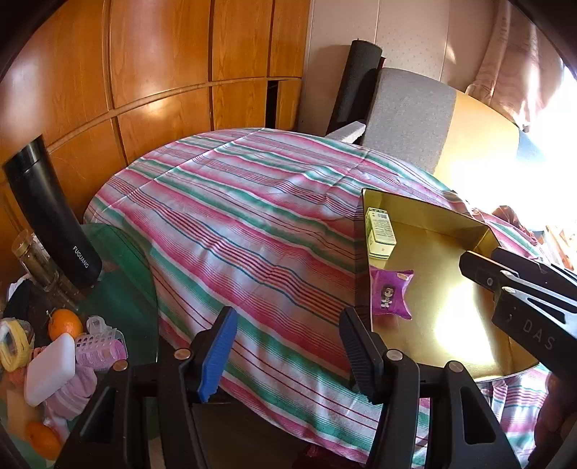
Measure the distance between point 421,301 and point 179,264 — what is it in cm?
30.6

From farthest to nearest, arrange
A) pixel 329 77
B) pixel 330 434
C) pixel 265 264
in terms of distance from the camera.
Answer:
pixel 329 77 > pixel 265 264 > pixel 330 434

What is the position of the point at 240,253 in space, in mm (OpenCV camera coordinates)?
(-58, 2, 272)

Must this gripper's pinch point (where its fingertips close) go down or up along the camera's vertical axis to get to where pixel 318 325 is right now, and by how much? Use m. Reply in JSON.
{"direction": "down", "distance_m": 0.039}

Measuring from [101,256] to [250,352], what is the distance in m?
0.278

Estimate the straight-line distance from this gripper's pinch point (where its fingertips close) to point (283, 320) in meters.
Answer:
0.092

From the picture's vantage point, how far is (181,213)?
0.319 m

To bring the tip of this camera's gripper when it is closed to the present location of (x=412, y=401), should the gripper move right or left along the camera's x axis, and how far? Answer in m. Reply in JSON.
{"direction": "right", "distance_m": 0.037}

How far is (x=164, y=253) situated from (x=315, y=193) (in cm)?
26.6

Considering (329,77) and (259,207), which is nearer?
(259,207)

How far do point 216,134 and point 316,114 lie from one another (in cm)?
89.2

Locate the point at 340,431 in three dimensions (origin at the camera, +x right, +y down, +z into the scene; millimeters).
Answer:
(47, 158, 144)

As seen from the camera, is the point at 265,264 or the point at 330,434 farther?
the point at 265,264

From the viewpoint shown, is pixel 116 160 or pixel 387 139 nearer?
pixel 116 160

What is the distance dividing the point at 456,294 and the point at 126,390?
35.7 centimetres

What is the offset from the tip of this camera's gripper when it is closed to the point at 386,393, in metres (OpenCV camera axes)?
(0.033, 0.012, -0.073)

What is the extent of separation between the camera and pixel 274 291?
23.9 centimetres

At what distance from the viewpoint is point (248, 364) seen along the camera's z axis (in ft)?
0.603

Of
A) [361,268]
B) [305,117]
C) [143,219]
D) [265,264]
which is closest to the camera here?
[361,268]

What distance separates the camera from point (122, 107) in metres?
0.385

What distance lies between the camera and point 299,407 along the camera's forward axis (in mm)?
160

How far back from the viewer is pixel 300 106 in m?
1.215

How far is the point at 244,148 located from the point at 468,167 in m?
0.964

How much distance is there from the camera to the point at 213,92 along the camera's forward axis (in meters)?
0.645

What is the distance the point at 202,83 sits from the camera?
0.578m

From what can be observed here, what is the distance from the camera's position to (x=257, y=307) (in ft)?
0.732

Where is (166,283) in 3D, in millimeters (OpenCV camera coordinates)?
(-144, 37, 234)
